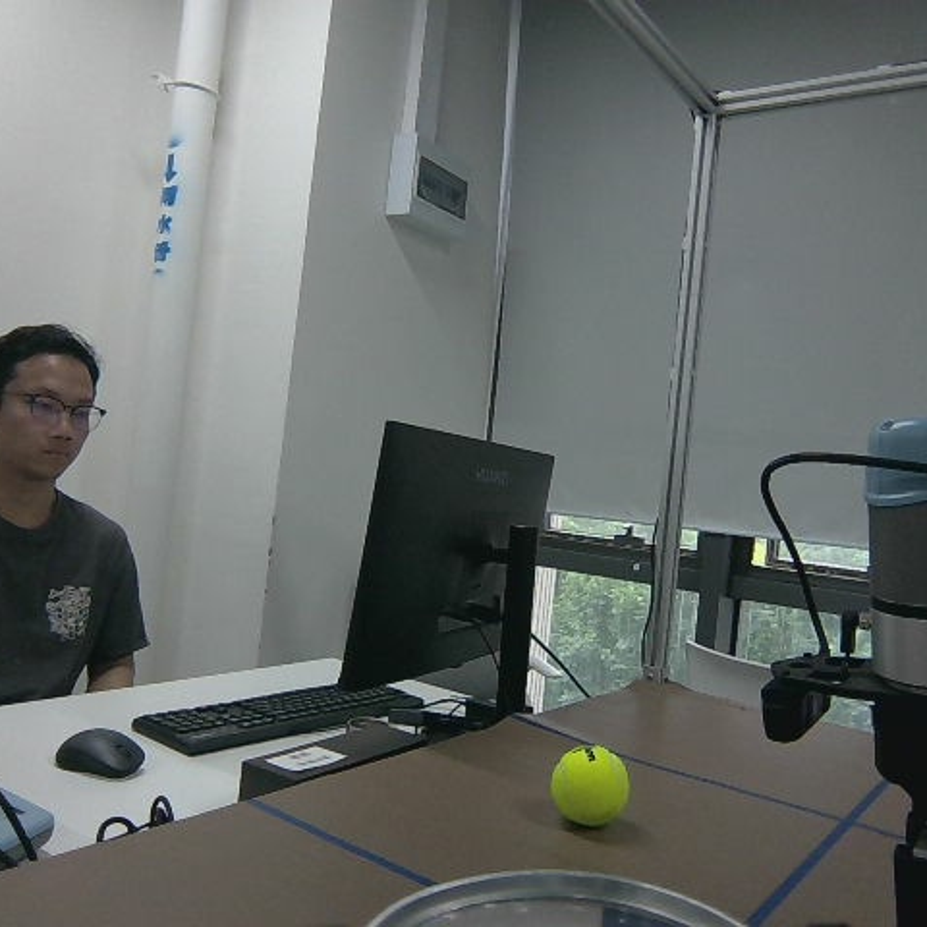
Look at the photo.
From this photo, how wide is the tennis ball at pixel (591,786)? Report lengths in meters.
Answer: 0.067
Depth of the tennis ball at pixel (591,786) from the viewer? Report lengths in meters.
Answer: 0.763
